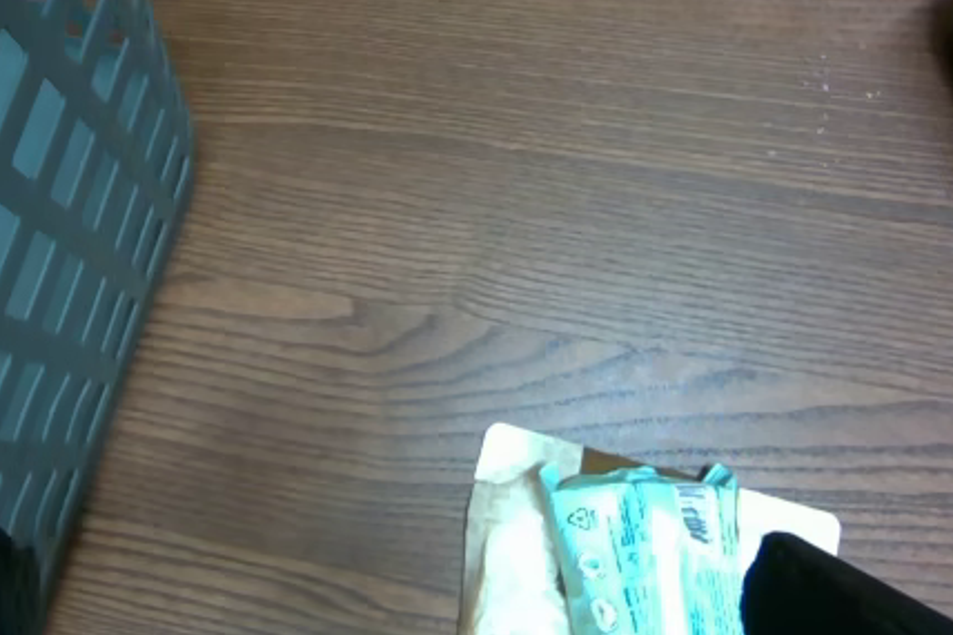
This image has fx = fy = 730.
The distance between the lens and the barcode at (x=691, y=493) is 29.3cm.
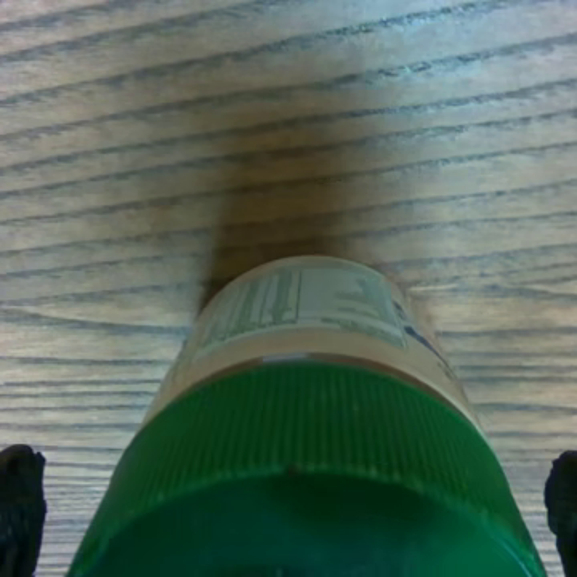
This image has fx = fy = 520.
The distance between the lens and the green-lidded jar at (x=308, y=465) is 6.2cm.
